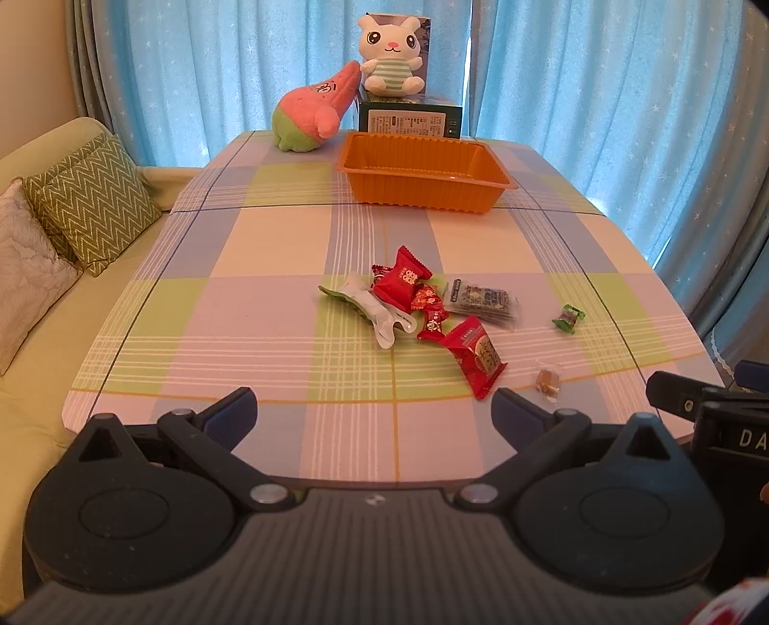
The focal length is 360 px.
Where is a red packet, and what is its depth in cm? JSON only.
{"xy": [468, 341], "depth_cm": 30.6}
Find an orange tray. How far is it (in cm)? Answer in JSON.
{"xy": [471, 170], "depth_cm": 64.3}
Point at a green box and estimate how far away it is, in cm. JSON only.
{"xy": [426, 116], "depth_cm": 61.8}
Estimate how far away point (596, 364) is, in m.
0.337
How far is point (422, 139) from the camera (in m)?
0.620
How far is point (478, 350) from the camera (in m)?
0.302
